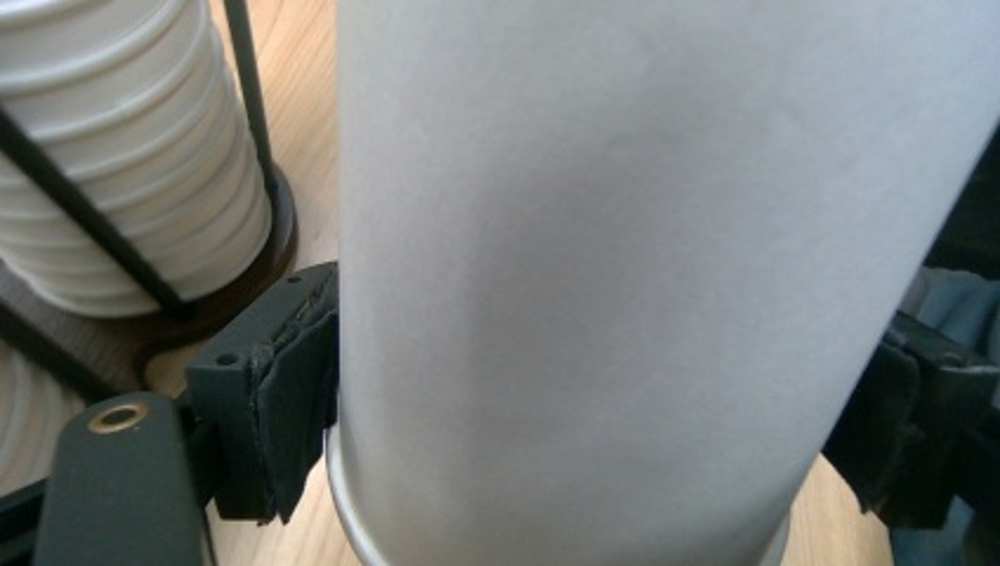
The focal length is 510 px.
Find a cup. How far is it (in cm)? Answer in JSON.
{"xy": [590, 272], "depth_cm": 4.9}
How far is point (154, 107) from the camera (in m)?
0.129
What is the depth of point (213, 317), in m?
0.189
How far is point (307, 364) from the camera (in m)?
0.077
